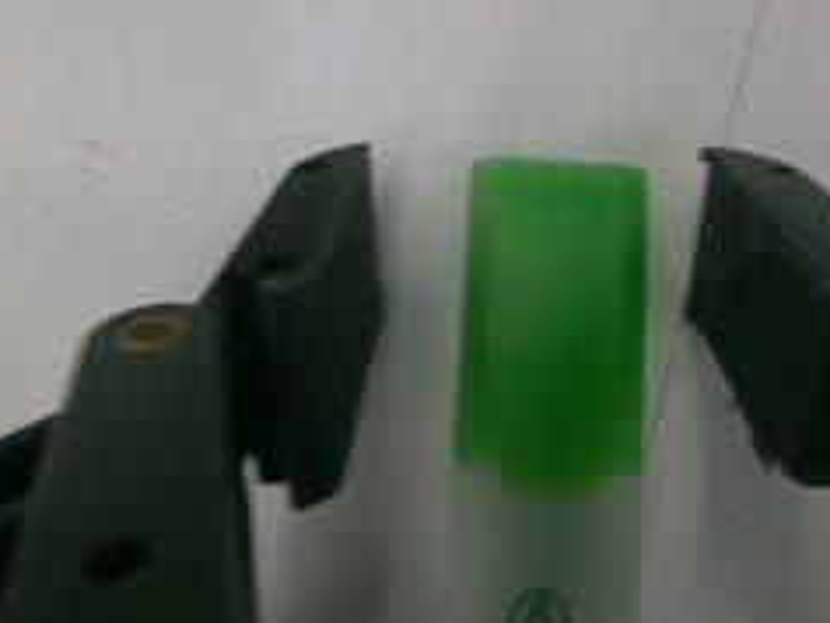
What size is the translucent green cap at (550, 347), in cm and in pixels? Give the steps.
Real span ≈ 4.0 cm
Opposite edges: (546, 492), (556, 163)
Apparent span = √((556 − 546)² + (492 − 163)²) = 329 px
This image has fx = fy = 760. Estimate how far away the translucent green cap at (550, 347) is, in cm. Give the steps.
Distance = focal length × real span / apparent span = 760 × 4.0 / 329 = 9.2 cm
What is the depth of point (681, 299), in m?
0.106
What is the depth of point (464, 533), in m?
0.087
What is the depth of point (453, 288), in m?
0.104
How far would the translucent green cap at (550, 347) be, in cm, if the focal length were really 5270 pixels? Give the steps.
Distance = focal length × real span / apparent span = 5270 × 4.0 / 329 = 64.1 cm
